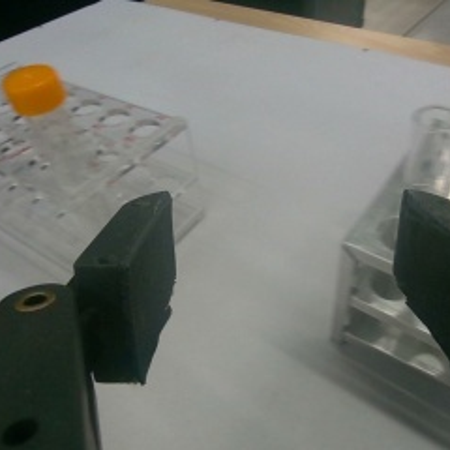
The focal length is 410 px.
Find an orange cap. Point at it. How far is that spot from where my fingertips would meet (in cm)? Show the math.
Where the fingertips would meet: at (288, 248), depth: about 11.2 cm
Orange cap: at (34, 90), depth: about 15.1 cm
Ahead = object depth - fingertip depth = 15.1 - 11.2 = 3.9 cm
Right of the fingertips: about -9.1 cm
Down from the fingertips: about -5.6 cm
Straight-line distance = sqrt(ahead^2 + right^2 + down^2) = sqrt(3.9^2 + (-9.1)^2 + (-5.6)^2) = 11.4 cm
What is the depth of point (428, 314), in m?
0.089
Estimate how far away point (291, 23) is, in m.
0.547
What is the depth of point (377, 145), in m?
0.315
